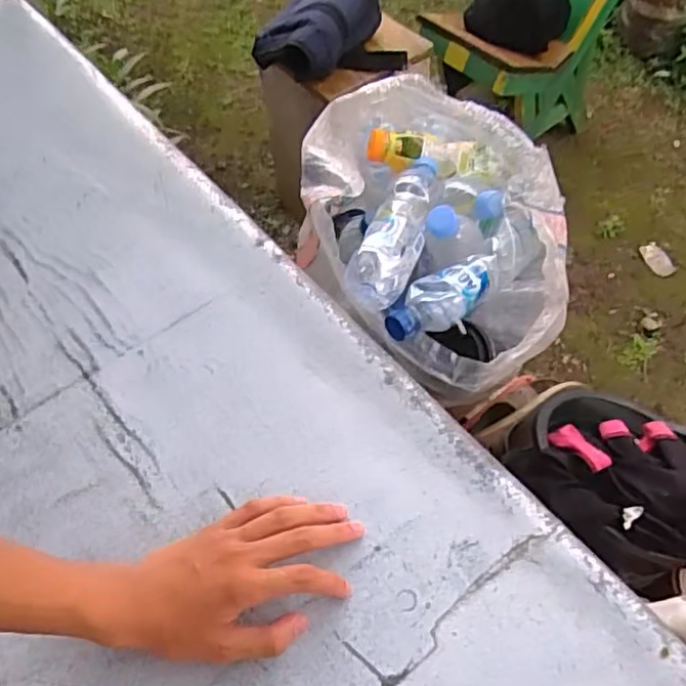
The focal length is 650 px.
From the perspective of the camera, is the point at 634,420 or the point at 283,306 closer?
the point at 283,306

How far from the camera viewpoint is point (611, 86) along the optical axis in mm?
2330

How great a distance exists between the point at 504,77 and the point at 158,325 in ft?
4.682

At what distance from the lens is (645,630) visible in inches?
17.67

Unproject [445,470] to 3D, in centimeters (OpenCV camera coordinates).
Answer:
(8.1, 10.1, 51.4)

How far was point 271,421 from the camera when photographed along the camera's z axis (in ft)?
1.786

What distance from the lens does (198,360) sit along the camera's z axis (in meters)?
0.570

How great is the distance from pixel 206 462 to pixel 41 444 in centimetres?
13.8

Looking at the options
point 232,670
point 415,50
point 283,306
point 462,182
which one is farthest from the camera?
point 415,50

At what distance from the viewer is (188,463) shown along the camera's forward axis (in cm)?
52.7

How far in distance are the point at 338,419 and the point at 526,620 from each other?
20.6 centimetres

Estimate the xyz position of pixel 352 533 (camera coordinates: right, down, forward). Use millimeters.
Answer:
(7, 142, 482)

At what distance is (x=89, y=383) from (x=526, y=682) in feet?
1.363

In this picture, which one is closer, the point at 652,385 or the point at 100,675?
the point at 100,675

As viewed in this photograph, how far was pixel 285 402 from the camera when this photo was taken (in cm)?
55.0

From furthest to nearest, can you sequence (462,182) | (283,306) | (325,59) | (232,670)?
(325,59)
(462,182)
(283,306)
(232,670)

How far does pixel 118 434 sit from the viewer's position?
539 mm

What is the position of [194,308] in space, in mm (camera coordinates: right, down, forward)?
(-136, -31, 594)

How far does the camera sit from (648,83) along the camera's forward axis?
91.71 inches

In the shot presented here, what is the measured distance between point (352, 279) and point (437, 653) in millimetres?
367

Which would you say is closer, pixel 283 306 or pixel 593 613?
pixel 593 613

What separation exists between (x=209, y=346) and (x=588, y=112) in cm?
210.6

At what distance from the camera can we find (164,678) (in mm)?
446
